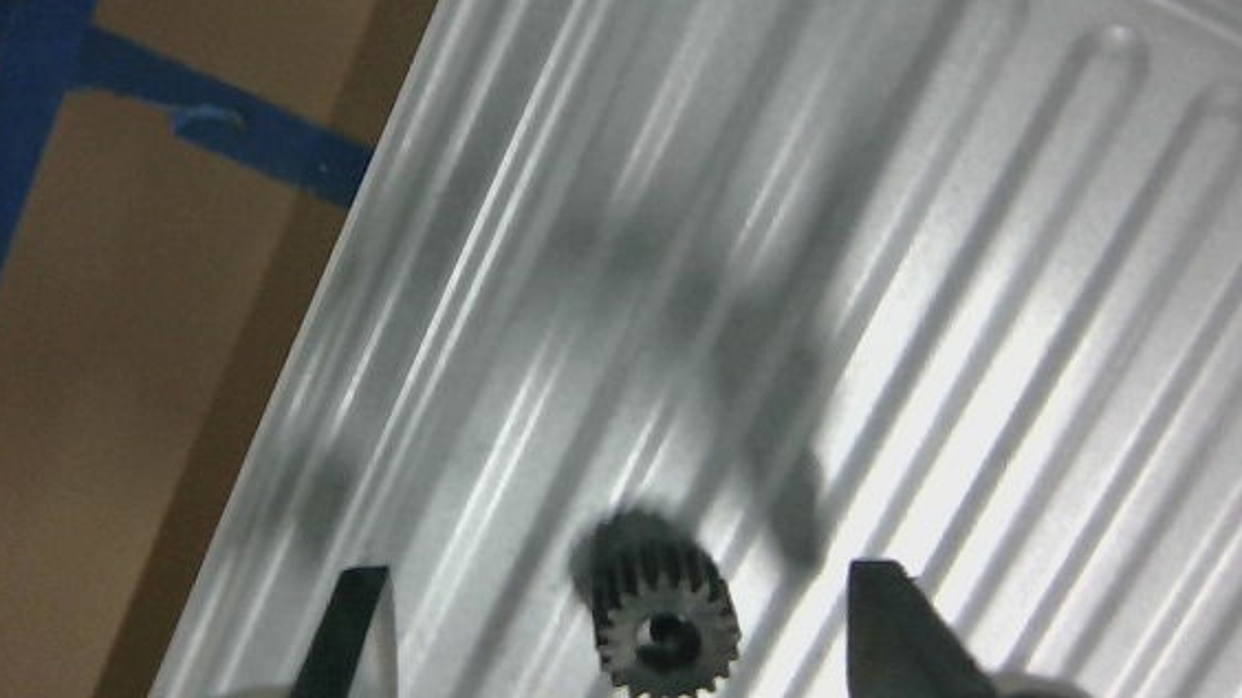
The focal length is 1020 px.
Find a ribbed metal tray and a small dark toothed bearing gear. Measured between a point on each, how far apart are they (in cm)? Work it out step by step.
Ribbed metal tray: at (793, 223), depth ≈ 15.0 cm
Small dark toothed bearing gear: at (661, 608), depth ≈ 14.9 cm
Offset in the image plane ≈ 5.9 cm
Depth offset = 15.0 − 14.9 = 0.1 cm
Total distance = √(offset in the image plane² + depth offset²) = √(5.9² + 0.1²) = 5.9 cm
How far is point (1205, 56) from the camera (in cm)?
14.7
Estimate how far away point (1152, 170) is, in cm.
15.0
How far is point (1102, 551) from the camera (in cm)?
16.1
